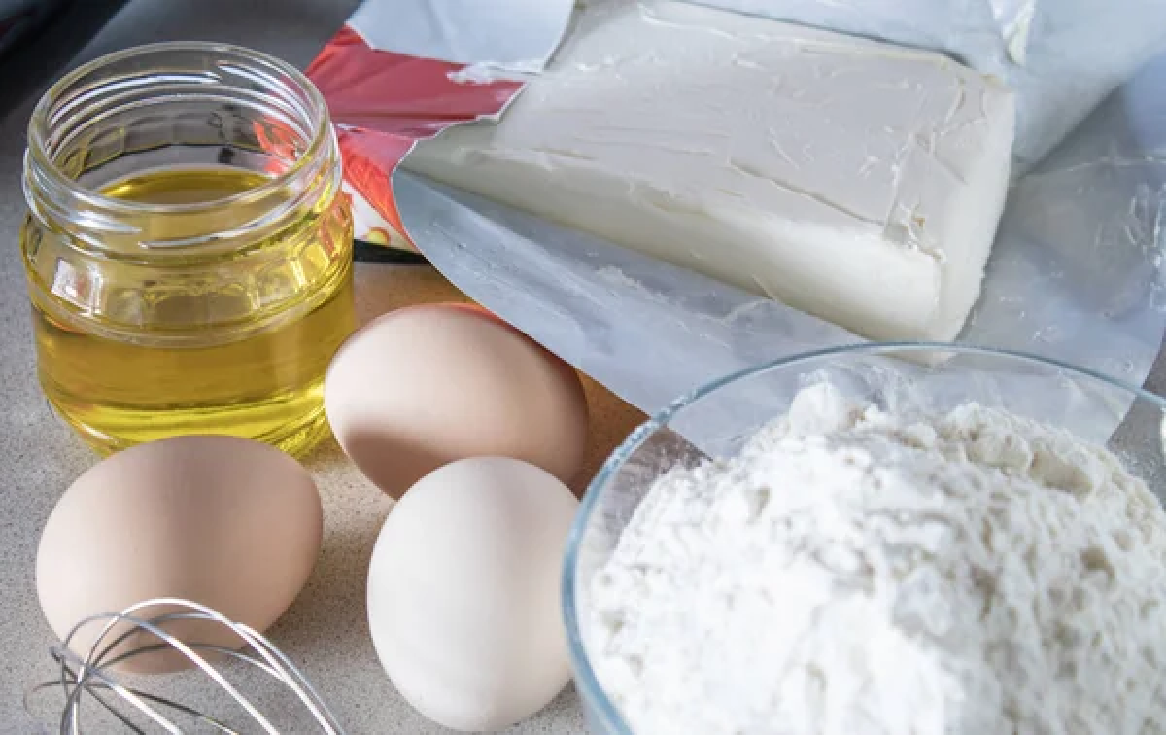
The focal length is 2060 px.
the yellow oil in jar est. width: 66 millimeters.
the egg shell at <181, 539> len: 53 millimeters.
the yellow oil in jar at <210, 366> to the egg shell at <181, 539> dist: 54 millimeters.
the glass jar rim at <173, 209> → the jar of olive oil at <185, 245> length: 11 millimeters.
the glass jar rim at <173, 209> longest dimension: 60 millimeters.
